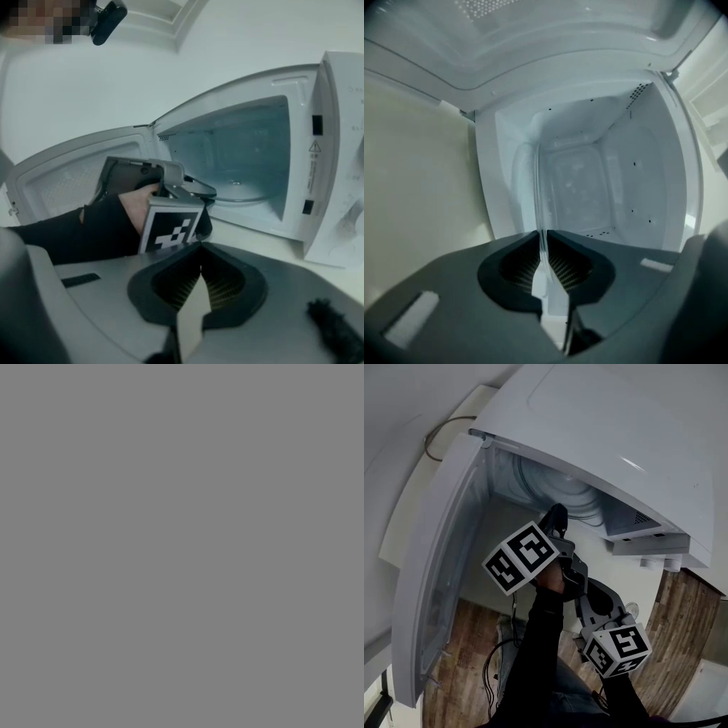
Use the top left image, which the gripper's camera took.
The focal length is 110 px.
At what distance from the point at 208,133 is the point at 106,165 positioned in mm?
382

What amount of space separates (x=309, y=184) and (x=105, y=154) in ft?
1.155

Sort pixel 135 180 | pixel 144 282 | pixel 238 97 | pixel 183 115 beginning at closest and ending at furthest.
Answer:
pixel 144 282, pixel 238 97, pixel 135 180, pixel 183 115

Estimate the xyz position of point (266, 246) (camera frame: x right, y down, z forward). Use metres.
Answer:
(0.141, 0.113, 0.147)

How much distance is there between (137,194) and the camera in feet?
0.398

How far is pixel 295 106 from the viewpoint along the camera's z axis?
7.3cm

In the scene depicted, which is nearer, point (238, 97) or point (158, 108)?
point (238, 97)

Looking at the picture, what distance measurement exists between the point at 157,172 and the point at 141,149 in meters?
0.150

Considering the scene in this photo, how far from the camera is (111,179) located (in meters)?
0.150

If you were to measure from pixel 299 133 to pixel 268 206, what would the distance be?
0.143 m

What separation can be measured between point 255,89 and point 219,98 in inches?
2.02

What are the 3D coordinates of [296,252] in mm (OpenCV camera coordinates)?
(178, 116, 109)

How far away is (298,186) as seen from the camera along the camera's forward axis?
0.323 feet

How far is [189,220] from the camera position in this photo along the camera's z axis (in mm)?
95

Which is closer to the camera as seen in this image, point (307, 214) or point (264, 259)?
point (264, 259)

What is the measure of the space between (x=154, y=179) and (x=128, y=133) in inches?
6.22

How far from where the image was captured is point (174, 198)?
10.6 centimetres

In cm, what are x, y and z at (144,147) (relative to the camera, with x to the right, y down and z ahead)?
(-9.3, -8.4, 27.9)

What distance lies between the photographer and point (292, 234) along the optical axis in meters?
0.116

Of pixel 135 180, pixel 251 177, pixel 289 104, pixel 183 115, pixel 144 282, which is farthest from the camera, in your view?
pixel 251 177

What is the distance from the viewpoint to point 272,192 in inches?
8.32

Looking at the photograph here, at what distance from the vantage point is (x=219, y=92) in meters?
0.132

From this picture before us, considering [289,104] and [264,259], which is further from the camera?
[289,104]
